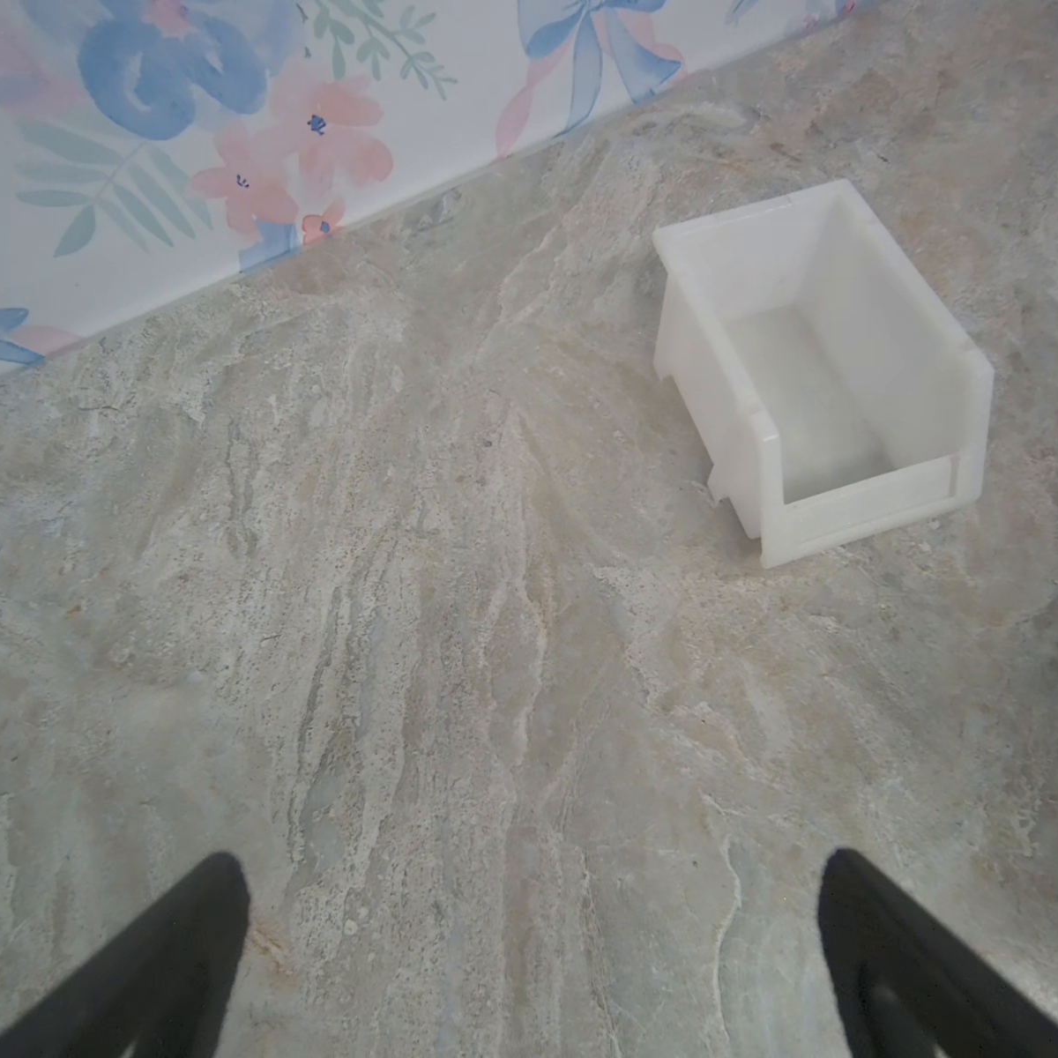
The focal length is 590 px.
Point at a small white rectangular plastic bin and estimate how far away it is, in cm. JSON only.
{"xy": [831, 376], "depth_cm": 37.6}
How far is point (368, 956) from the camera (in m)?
0.255
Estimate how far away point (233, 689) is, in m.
0.310
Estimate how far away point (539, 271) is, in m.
0.430
